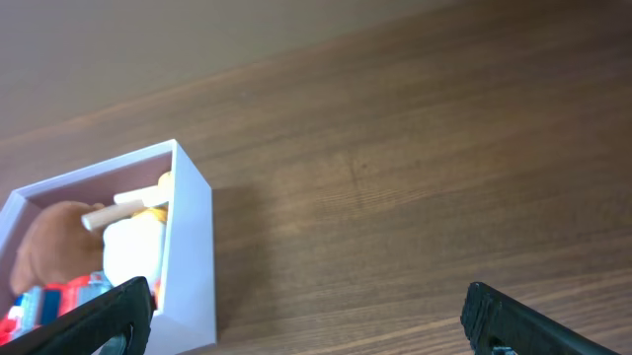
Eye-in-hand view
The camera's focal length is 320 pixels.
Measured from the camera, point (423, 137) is forty centimetres away.
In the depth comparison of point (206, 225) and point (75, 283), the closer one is point (75, 283).
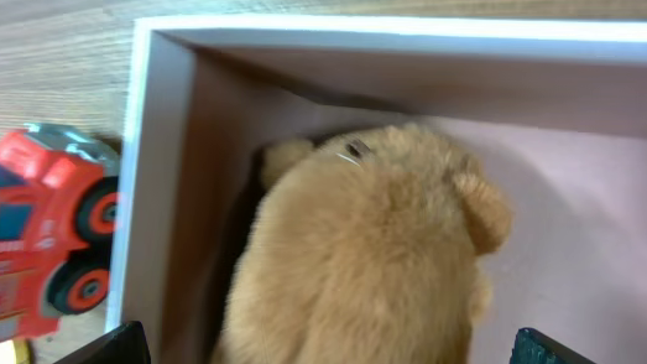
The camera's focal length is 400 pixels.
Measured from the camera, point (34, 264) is seventeen centimetres away.
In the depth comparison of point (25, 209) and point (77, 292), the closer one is point (25, 209).
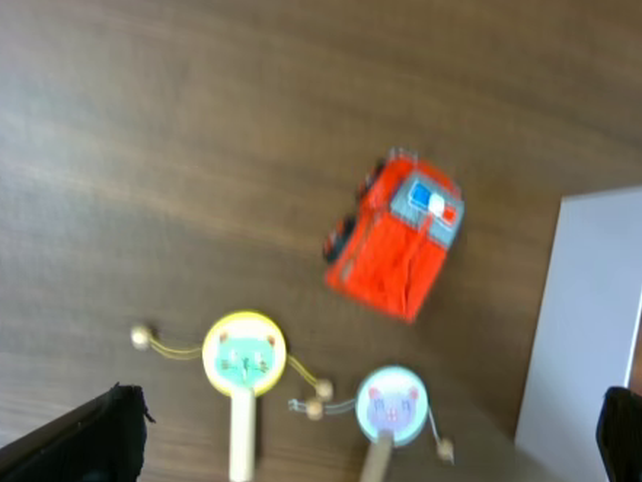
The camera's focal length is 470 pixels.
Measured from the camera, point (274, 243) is thirty-one centimetres away.
